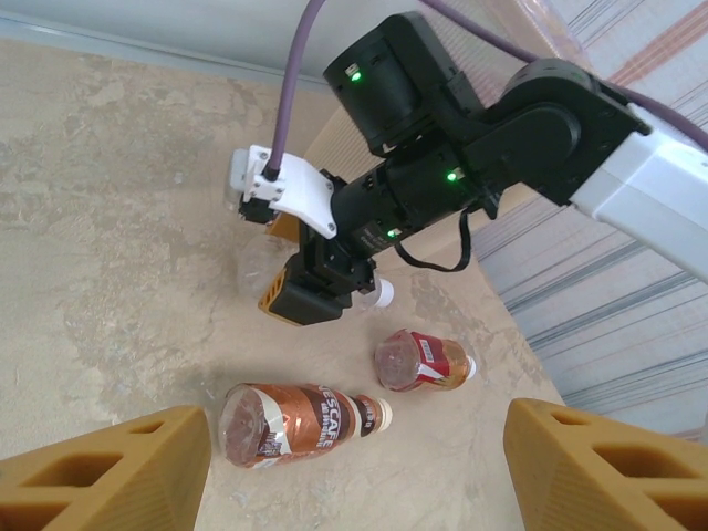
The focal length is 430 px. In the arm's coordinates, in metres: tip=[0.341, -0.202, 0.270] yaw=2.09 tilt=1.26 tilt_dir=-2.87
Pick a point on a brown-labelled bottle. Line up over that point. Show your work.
Brown-labelled bottle: at (293, 420)
Spot straight below the gripper: below the picture
Offset right in the picture ≈ 0.095 m
Offset up in the picture ≈ 0.079 m
Picture right, in the arm's axes = (cos(yaw), sin(yaw)) = (cos(2.09), sin(2.09)) = (-0.496, 0.868)
Picture up, in the arm's axes = (-sin(yaw), cos(yaw)) = (-0.868, -0.496)
Move = offset right × picture right + offset up × picture up = 0.095 × (-0.496, 0.868) + 0.079 × (-0.868, -0.496) = (-0.116, 0.043) m
New position = tip + move = (0.341, -0.202) + (-0.116, 0.043) = (0.225, -0.159) m
Length of the move = √((-0.116)² + 0.043²) = 0.124 m
Lined up to begin with (within 0.02 m)? 0.124 ≥ 0.02, so no
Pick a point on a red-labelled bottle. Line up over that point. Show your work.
Red-labelled bottle: at (423, 358)
Spot straight below the gripper: below the picture
Offset right in the picture ≈ 0.235 m
Offset up in the picture ≈ 0.175 m
Picture right, in the arm's axes = (cos(yaw), sin(yaw)) = (cos(2.09), sin(2.09)) = (-0.496, 0.868)
Picture up, in the arm's axes = (-sin(yaw), cos(yaw)) = (-0.868, -0.496)
Move = offset right × picture right + offset up × picture up = 0.235 × (-0.496, 0.868) + 0.175 × (-0.868, -0.496) = (-0.268, 0.117) m
New position = tip + move = (0.341, -0.202) + (-0.268, 0.117) = (0.073, -0.085) m
Length of the move = √((-0.268)² + 0.117²) = 0.292 m
Lined up to begin with (within 0.02 m)? 0.292 ≥ 0.02, so no
